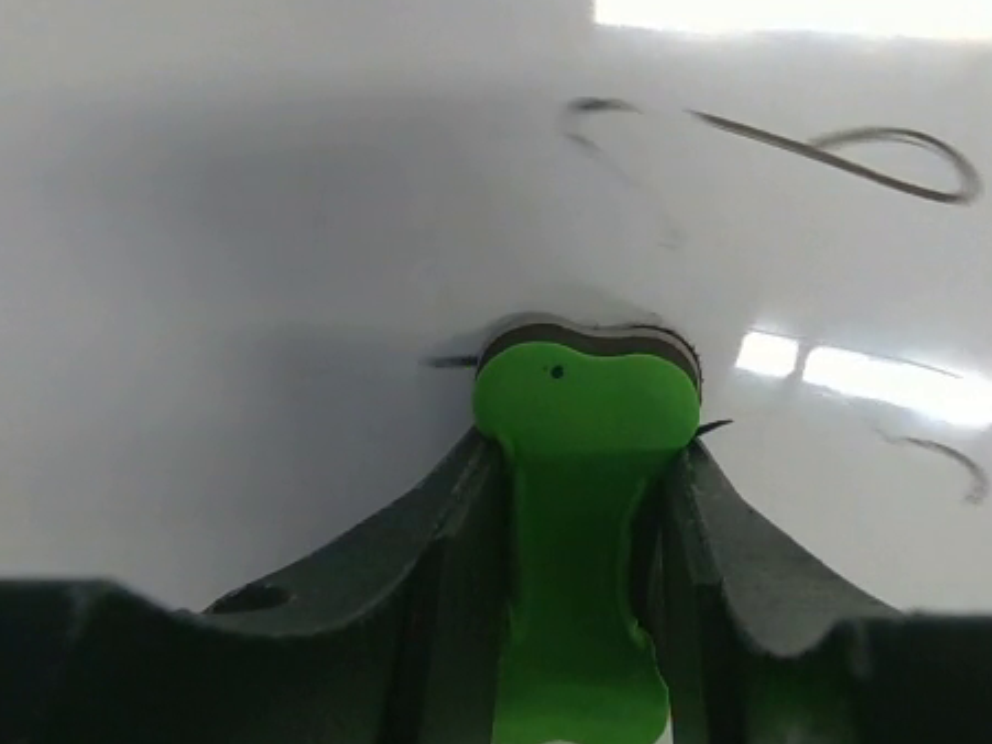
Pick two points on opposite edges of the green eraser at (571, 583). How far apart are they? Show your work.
Physical size ≈ 6.8 cm
Endpoints: (558, 740), (592, 332)
Size in pixels = √((592 − 558)² + (740 − 332)²) = 409 px
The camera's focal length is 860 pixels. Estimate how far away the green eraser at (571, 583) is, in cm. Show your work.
Distance = focal length × physical size / size in pixels = 860 × 6.8 / 409 = 14.3 cm
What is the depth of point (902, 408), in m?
0.148
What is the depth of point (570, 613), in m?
0.138
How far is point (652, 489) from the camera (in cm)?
13.4
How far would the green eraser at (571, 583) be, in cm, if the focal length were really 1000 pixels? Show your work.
Distance = focal length × physical size / size in pixels = 1000 × 6.8 / 409 = 16.6 cm
